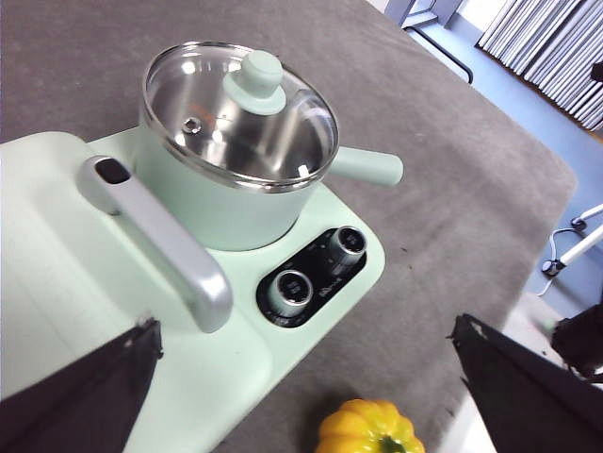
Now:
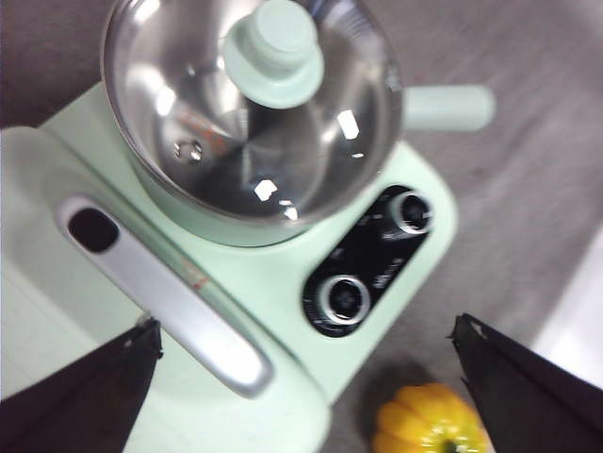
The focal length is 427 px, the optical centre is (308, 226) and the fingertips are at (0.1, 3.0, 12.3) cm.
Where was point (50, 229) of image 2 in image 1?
[69, 192]
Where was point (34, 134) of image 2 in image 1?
[73, 138]
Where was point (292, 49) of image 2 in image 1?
[269, 70]
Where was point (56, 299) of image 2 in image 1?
[69, 246]
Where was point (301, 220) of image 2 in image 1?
[262, 180]
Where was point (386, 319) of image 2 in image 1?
[328, 323]
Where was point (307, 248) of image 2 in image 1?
[263, 258]
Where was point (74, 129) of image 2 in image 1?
[103, 149]
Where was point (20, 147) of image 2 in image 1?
[60, 141]
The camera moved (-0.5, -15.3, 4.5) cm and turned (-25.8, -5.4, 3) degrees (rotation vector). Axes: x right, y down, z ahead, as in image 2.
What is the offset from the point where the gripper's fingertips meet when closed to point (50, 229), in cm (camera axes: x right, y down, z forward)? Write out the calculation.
In image 1: (69, 192)
Lens distortion: small
With the camera's turn undone = (69, 192) rotated by (25.8, 5.4, -3) degrees = (84, -2)
Disparity in y = -2 - 229 = -231 px
Pixels from centre = -2 - 226 = -228 px
Depth = (focal length × move down - pixels from centre × move ahead) / disparity = (427 × (-15.3) - (-228) × 4.5) / (-231) = (-6533.1 - (-1026)) / (-231) = -5507.1 / (-231) = 23.8 cm
Right of the camera = (x - centre x) × depth / focal length = (50 - 308) × 23.8 / 427 = -14.4 cm
Down from the camera = (y - centre y) × depth / focal length = (229 - 226) × 23.8 / 427 = 0.2 cm
Offset = (right, down, depth) - fingertips = (-14.4, 0.2, 23.8) - (0.1, 3.0, 12.3) = (-14.5, -2.8, 11.5) cm
Is that point where the fingertips would close? no
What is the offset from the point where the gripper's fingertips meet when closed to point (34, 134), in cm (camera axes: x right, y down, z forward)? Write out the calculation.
In image 1: (73, 138)
Lens distortion: small
With the camera's turn undone = (73, 138) rotated by (25.8, 5.4, -3) degrees = (69, -74)
Disparity in y = -74 - 134 = -208 px
Pixels from centre = -74 - 226 = -300 px
Depth = (focal length × move down - pixels from centre × move ahead) / disparity = (427 × (-15.3) - (-300) × 4.5) / (-208) = (-6533.1 - (-1350)) / (-208) = -5183.1 / (-208) = 24.9 cm
Right of the camera = (x - centre x) × depth / focal length = (34 - 308) × 24.9 / 427 = -16.0 cm
Down from the camera = (y - centre y) × depth / focal length = (134 - 226) × 24.9 / 427 = -5.4 cm
Offset = (right, down, depth) - fingertips = (-16.0, -5.4, 24.9) - (0.1, 3.0, 12.3) = (-16.1, -8.4, 12.6) cm
Is that point where the fingertips would close? no
